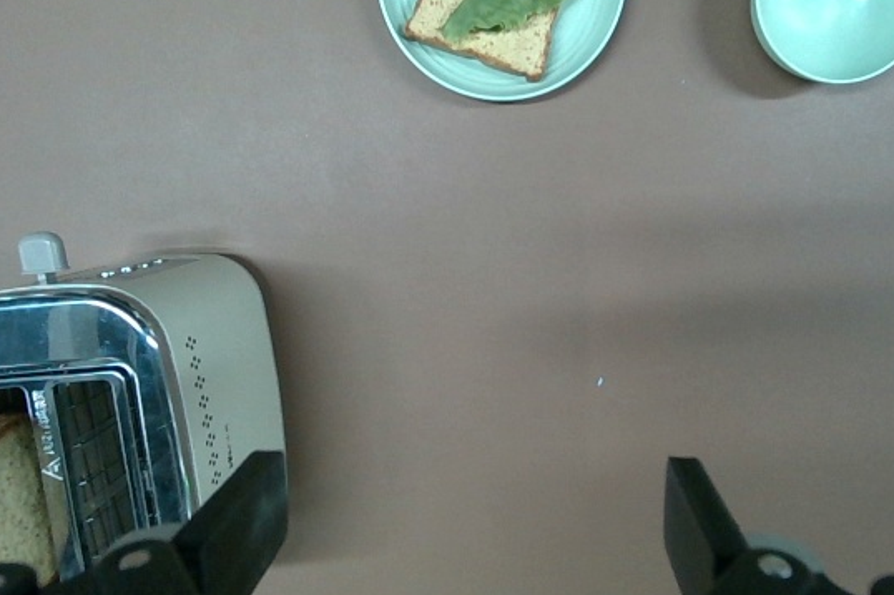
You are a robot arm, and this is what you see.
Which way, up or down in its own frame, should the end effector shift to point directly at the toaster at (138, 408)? down
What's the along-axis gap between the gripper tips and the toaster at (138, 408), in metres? 0.217
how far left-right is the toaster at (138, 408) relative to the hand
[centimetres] 21.8 to the left
